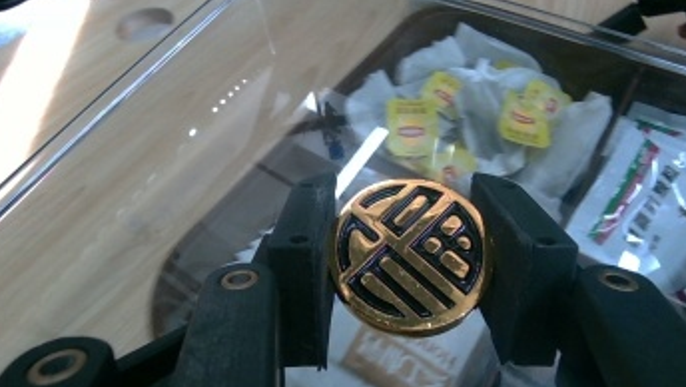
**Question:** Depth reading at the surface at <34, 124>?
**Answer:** Approx. 12.6 inches.

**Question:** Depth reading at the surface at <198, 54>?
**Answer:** Approx. 13.8 inches.

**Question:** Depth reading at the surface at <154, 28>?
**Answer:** Approx. 14.8 inches.

